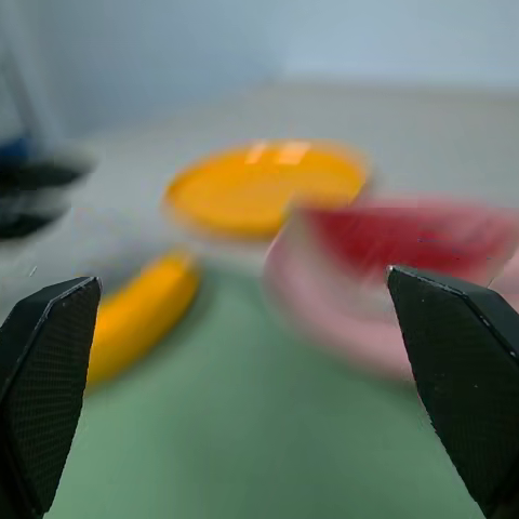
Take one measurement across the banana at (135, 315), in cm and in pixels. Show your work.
Physical size ~ 4.0 cm
Opposite edges: (117, 292), (156, 342)
Size in the image = sqrt((156 - 117)**2 + (342 - 292)**2) = 63 px
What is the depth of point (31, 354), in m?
0.065
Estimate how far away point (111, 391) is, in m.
0.242
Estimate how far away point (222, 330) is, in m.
0.268
